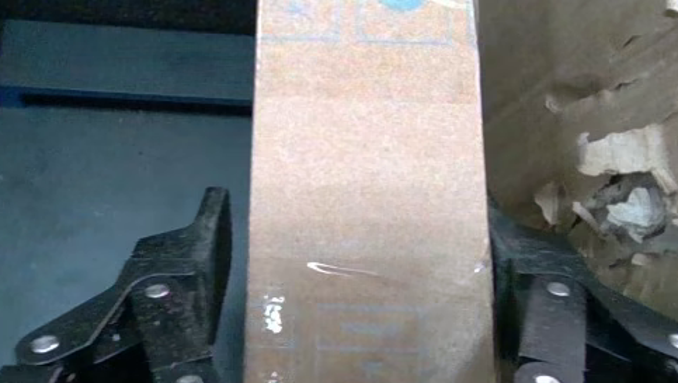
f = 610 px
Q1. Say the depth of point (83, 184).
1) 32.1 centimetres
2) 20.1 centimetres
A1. 1

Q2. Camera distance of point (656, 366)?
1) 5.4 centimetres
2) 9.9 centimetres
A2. 2

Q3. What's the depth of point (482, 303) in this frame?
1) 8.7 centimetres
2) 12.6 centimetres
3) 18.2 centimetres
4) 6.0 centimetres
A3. 2

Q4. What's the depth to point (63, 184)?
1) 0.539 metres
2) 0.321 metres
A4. 2

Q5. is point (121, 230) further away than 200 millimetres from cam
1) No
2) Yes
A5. 2

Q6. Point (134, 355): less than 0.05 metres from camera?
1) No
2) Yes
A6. 1

